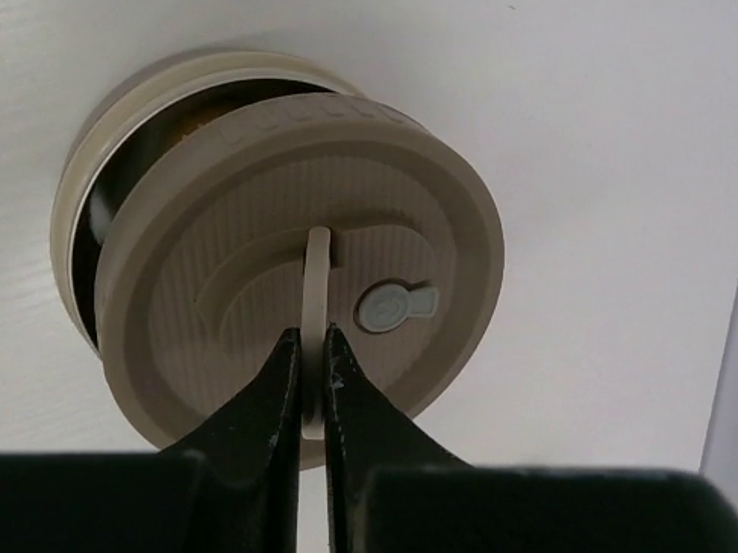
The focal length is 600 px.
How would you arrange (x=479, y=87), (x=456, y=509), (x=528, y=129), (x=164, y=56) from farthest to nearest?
(x=528, y=129) → (x=479, y=87) → (x=164, y=56) → (x=456, y=509)

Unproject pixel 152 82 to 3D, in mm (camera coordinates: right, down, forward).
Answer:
(-61, -55, 161)

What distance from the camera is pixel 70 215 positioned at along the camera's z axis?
0.500ft

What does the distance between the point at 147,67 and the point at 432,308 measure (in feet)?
0.39

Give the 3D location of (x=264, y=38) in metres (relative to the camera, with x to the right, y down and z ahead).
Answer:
(-0.036, -0.081, 0.197)

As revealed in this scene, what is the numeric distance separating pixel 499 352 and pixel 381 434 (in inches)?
9.48

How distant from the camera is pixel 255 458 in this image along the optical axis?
7.2 cm

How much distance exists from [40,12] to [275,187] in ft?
0.33

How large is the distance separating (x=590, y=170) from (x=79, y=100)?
0.734ft

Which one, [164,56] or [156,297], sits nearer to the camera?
[156,297]

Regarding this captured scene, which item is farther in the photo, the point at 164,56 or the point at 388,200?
the point at 164,56

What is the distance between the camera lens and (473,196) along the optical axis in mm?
162

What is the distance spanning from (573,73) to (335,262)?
16.6 cm

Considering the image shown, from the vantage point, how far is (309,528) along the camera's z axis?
7.9 cm

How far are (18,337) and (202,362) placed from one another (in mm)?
97

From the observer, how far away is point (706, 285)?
0.37 metres

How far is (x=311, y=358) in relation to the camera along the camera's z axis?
12.3 centimetres

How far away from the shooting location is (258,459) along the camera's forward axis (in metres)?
0.07

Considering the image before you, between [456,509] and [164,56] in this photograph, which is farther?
[164,56]

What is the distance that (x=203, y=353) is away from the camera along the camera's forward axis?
152mm

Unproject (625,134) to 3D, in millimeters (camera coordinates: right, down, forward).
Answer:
(121, -68, 287)

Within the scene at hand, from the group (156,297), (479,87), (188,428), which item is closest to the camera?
(156,297)

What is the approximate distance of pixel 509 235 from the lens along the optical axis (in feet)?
0.93
